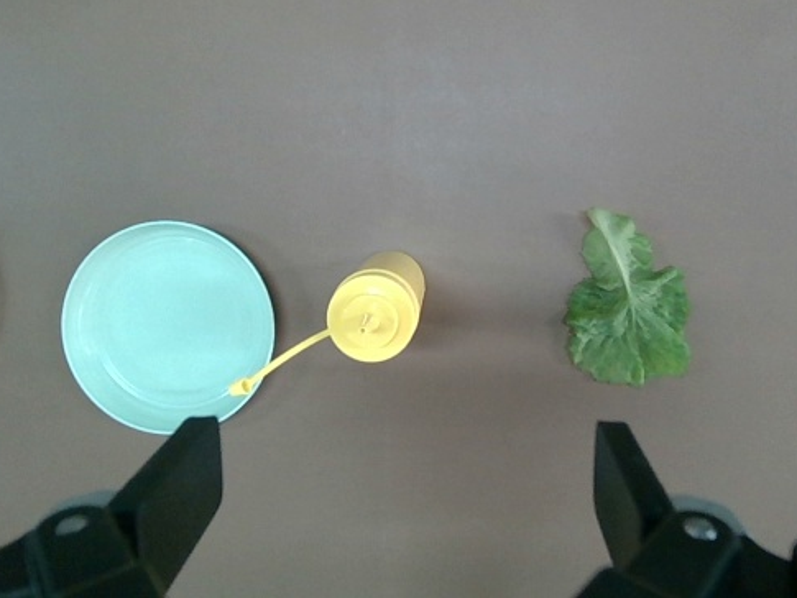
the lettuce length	15.6 cm
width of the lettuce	11.1 cm
